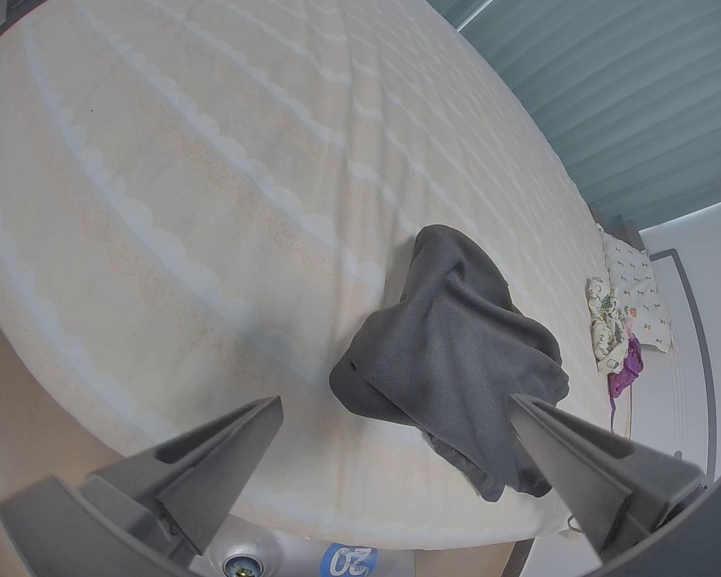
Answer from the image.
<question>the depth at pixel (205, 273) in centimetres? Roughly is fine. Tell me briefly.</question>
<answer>Maybe 13 cm.</answer>
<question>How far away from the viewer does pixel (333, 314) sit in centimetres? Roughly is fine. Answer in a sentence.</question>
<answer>It's about 16 cm away.</answer>
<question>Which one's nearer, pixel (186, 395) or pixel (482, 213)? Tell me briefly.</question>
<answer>Pixel (186, 395).</answer>
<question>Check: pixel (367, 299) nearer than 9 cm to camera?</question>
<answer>No.</answer>
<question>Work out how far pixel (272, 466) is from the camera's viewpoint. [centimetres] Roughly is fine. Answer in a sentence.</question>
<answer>The depth is 12 cm.</answer>
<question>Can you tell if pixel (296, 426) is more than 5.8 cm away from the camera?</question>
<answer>Yes.</answer>
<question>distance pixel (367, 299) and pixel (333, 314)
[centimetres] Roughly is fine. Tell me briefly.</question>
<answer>approx 3 cm</answer>
